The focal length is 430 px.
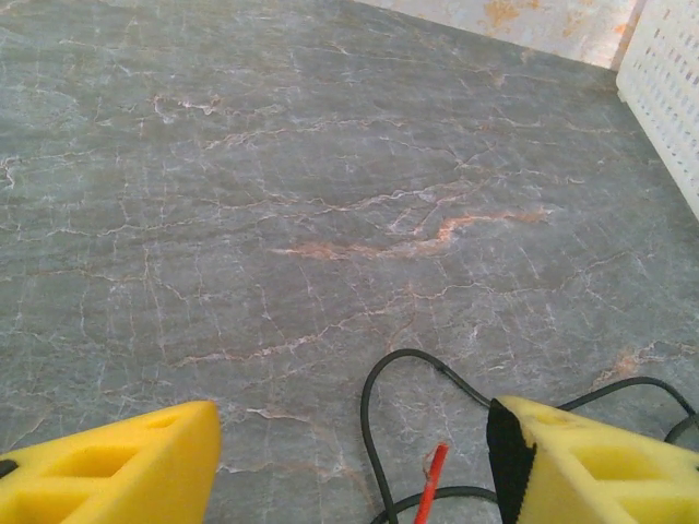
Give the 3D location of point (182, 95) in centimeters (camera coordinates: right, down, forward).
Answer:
(-10.1, -10.5, 26.8)

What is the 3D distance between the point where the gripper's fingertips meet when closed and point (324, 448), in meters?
0.077

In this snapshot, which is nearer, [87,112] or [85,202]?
[85,202]

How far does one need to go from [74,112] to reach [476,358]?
0.253m

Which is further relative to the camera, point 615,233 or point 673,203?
point 673,203

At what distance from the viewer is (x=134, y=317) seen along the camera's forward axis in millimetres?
177

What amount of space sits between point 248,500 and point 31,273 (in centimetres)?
12.9

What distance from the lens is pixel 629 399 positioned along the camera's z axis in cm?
20.3

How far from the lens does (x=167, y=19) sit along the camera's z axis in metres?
0.318

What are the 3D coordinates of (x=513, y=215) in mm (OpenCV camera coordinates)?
(105, -29, 265)

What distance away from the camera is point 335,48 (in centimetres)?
34.3

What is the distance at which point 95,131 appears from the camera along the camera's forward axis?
23.4 centimetres

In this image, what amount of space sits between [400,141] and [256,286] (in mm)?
150

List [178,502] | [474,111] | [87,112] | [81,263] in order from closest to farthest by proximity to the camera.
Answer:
[178,502], [81,263], [87,112], [474,111]

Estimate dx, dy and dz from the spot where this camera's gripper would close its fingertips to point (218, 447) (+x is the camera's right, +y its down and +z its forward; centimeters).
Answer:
(-3.0, 0.7, 0.4)

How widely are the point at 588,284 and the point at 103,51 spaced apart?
334 millimetres

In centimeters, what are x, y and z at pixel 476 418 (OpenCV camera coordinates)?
(5.6, 6.6, 18.1)

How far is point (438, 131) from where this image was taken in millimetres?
303

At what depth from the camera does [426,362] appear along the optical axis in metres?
0.192

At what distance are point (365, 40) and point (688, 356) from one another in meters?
0.319

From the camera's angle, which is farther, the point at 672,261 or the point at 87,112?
the point at 672,261

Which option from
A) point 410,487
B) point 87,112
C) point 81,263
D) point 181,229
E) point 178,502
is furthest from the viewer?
point 87,112

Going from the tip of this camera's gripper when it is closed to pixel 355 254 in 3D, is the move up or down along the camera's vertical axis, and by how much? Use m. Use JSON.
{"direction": "up", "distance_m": 0.039}

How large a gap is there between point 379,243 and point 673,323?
0.564 ft

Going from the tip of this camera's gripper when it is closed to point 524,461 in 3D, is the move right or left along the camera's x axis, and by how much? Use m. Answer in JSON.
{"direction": "right", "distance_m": 0.030}

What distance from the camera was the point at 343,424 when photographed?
168 mm

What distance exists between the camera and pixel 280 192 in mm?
235
